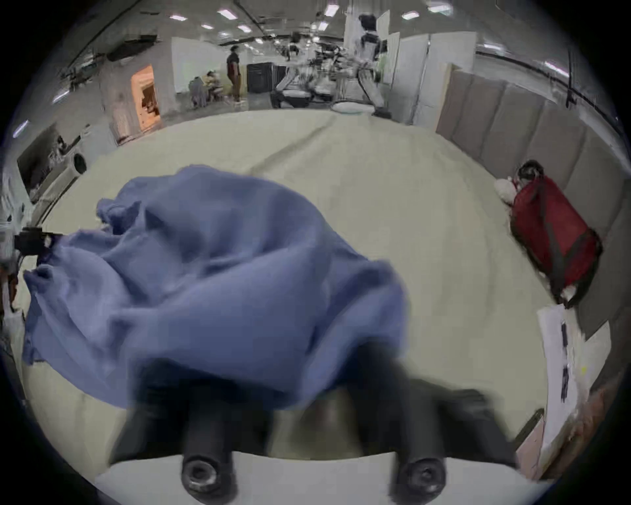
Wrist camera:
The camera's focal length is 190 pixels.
- Which is nearer in depth, the spot at pixel (437, 287) or the spot at pixel (362, 188)?
= spot at pixel (437, 287)
- At what distance from the camera does the spot at pixel (365, 224) appear (mm)? Leave out the unit.
= 171
- which is nearer, the spot at pixel (409, 146) or the spot at pixel (254, 141)
= spot at pixel (254, 141)
- I'm wondering how far the spot at pixel (437, 287) is from the spot at pixel (409, 146). [mm] Leave out the unit.
= 391
- How far from the camera would you say the spot at pixel (428, 177) is (mm)? Leave out the unit.
= 259
- What's the depth to the spot at pixel (268, 157) (mm)? Leave out the unit.
= 252
